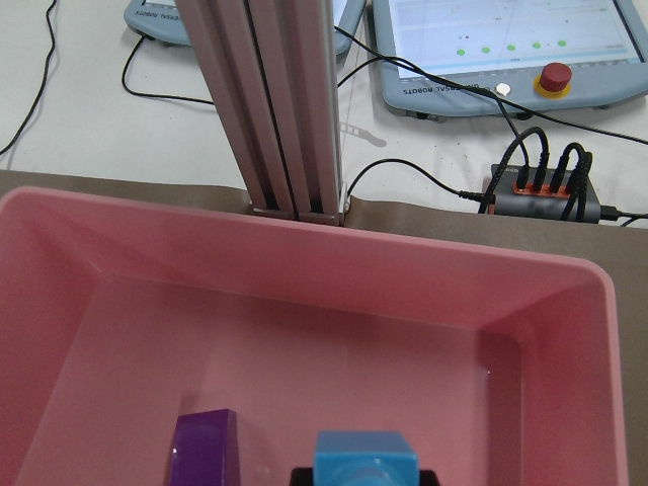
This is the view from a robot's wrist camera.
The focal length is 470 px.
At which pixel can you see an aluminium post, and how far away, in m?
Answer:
(274, 101), 0.236 m
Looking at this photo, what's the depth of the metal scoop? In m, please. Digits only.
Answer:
not in the image
